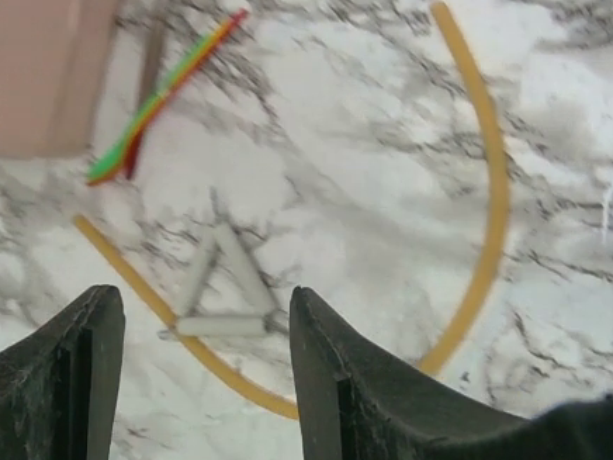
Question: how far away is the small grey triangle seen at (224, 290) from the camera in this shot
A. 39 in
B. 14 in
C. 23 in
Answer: B.

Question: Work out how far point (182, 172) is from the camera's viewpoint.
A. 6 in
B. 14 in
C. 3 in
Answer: B.

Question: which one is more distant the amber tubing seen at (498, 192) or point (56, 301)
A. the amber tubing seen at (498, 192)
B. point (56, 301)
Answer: B.

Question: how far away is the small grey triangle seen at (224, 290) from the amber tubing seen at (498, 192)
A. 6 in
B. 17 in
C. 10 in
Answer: A.

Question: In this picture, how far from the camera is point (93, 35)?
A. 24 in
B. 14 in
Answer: B.

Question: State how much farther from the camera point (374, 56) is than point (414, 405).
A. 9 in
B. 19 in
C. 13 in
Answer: A.

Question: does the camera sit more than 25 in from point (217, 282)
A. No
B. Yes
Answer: A.

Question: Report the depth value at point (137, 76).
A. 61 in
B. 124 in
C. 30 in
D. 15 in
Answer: D.

